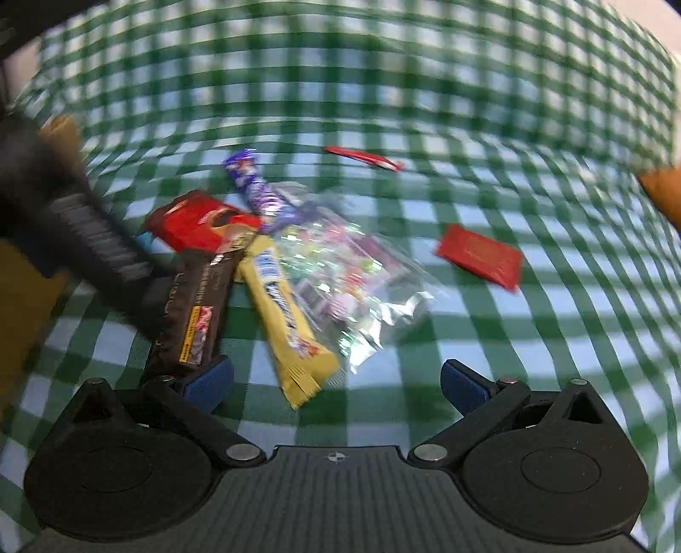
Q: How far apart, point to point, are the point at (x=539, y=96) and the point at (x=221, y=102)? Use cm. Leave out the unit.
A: 53.4
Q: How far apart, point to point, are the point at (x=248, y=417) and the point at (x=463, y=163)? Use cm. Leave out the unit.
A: 40.4
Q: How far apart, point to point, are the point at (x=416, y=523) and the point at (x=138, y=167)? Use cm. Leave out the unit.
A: 46.5
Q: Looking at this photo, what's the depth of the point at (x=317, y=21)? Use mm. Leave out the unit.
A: 351
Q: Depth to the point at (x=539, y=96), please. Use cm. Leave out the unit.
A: 39.5
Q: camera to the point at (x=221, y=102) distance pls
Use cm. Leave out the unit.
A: 42.2
